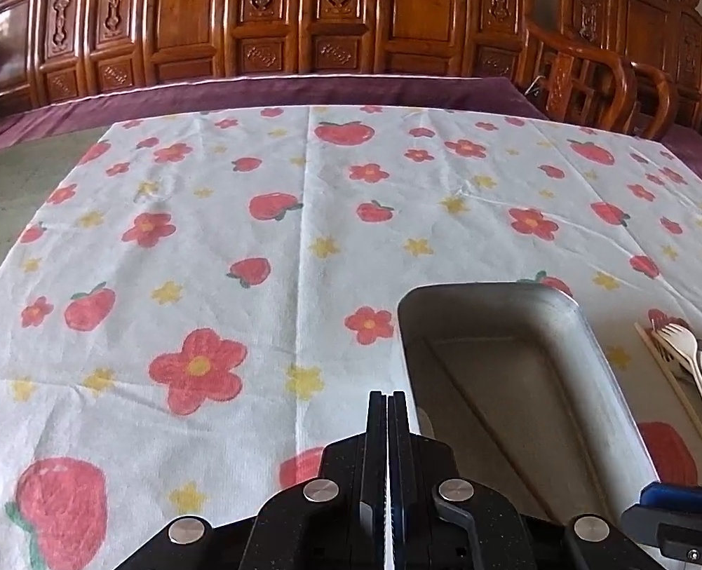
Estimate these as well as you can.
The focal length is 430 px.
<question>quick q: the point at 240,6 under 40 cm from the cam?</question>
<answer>No</answer>
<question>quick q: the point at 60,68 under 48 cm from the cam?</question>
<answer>No</answer>
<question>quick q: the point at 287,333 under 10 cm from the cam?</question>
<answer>No</answer>
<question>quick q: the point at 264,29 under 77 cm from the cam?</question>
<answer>No</answer>
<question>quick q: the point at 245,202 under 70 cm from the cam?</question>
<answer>Yes</answer>
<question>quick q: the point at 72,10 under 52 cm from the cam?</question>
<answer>No</answer>
